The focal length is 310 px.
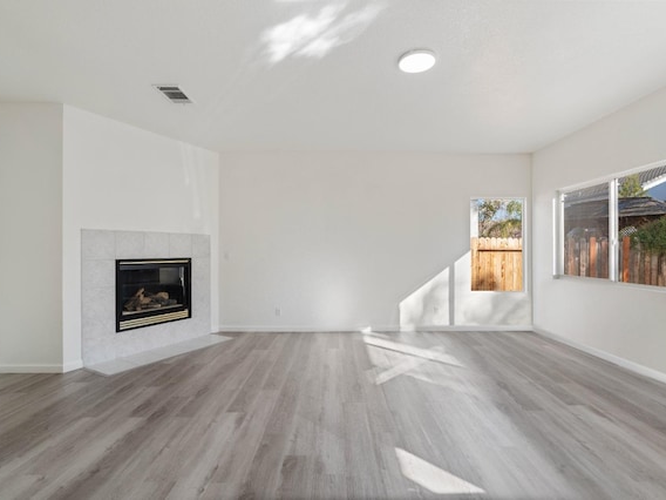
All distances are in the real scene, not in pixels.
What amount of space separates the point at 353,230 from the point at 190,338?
2.83m

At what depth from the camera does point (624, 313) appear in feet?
10.8

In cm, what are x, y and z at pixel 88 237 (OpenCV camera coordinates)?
(-268, -13, 348)

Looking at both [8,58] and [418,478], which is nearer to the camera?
[418,478]

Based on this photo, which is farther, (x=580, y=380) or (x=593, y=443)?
(x=580, y=380)

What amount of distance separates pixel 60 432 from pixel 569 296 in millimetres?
5426

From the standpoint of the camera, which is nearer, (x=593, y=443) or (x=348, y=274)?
(x=593, y=443)

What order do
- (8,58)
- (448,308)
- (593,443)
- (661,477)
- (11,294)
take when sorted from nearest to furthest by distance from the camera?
1. (661,477)
2. (593,443)
3. (8,58)
4. (11,294)
5. (448,308)

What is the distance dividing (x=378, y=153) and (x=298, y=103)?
1961 millimetres

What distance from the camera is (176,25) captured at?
2101 millimetres

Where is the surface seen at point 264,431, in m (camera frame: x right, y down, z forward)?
(-0.46, 1.23, 2.12)

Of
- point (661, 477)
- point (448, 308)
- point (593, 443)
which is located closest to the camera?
point (661, 477)

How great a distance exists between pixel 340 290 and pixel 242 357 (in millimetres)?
1779

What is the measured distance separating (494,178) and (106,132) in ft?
17.4

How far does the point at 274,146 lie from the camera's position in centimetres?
458

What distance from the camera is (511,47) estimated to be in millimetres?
2278

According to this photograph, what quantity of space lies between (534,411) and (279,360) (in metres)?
2.45

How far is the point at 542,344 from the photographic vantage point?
4.09 metres

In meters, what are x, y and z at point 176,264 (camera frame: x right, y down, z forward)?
(-2.16, 0.20, 4.34)

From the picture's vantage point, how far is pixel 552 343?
415 cm

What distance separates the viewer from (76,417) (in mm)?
2382

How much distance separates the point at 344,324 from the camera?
4.81 meters

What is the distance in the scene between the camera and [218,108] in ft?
11.0
